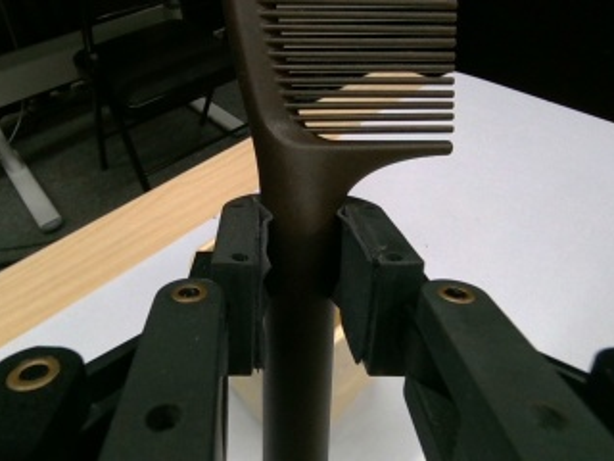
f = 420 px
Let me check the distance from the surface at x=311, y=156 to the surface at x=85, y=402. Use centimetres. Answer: 6.5 cm
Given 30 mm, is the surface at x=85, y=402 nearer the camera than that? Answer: No
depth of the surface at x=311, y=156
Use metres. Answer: 0.095 m
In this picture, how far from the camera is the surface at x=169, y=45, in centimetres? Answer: 116.8 cm
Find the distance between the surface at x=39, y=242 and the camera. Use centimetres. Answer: 120.6 cm
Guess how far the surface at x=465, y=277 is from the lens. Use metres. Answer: 0.329 m
